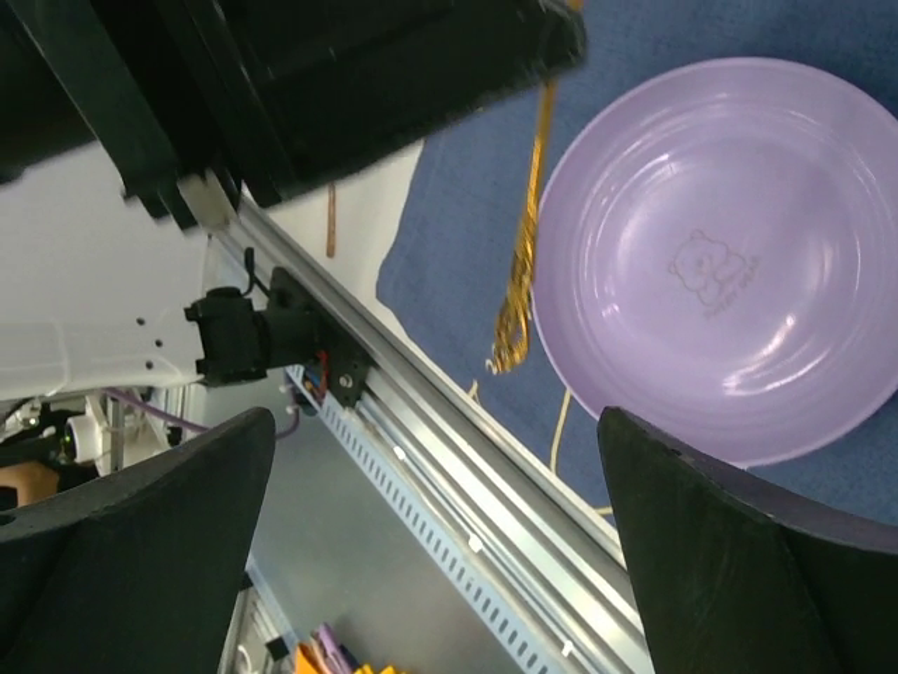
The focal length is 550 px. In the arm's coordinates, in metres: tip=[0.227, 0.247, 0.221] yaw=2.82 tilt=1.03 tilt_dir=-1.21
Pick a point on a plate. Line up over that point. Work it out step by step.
Plate: at (716, 284)
Going straight down, the gripper lands at: (717, 342)
Gap right in the picture ≈ -0.003 m
Gap up in the picture ≈ 0.031 m
Picture right, in the arm's axes = (cos(yaw), sin(yaw)) = (cos(2.82), sin(2.82)) = (-0.949, 0.316)
Picture up, in the arm's axes = (-sin(yaw), cos(yaw)) = (-0.316, -0.949)
Move = gap right × picture right + gap up × picture up = -0.003 × (-0.949, 0.316) + 0.031 × (-0.316, -0.949) = (-0.007, -0.030) m
Target = tip + move = (0.227, 0.247) + (-0.007, -0.030) = (0.220, 0.217) m
Distance to move = √((-0.007)² + (-0.030)²) = 0.031 m
Already lined up (within 0.02 m)? 0.031 ≥ 0.02, so no
